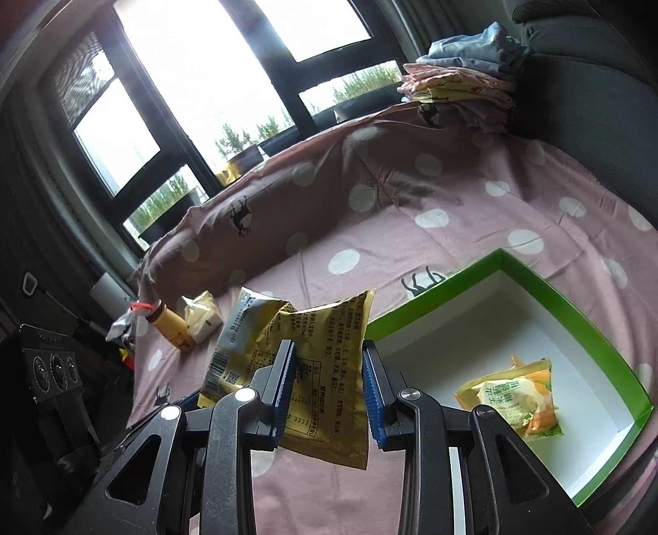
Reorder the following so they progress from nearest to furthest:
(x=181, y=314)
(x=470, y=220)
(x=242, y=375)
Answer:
(x=242, y=375), (x=470, y=220), (x=181, y=314)

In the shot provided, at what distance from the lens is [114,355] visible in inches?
40.49

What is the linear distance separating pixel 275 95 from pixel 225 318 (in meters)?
1.130

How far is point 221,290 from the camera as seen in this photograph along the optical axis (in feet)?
2.195

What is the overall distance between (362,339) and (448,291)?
0.197 m

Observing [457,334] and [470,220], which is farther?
[470,220]

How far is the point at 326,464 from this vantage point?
23.3 cm

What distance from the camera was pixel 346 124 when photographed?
586mm

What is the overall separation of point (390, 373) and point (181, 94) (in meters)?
1.474

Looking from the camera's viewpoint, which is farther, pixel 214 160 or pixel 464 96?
pixel 214 160

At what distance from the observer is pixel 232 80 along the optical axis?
0.915 m

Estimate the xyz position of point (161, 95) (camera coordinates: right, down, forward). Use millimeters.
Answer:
(-831, -932, 801)

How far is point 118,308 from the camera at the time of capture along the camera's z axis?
980mm

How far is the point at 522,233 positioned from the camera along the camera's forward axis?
33.8 cm

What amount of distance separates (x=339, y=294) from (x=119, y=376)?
7.093 ft

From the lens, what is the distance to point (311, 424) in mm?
104

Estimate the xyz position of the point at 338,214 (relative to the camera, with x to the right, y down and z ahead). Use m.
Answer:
(0.028, -0.164, 0.605)

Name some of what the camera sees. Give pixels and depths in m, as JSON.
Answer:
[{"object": "pink polka-dot sheet", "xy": [411, 255], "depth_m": 0.417}, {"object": "green-rimmed white cardboard box", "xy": [535, 288], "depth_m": 0.209}]
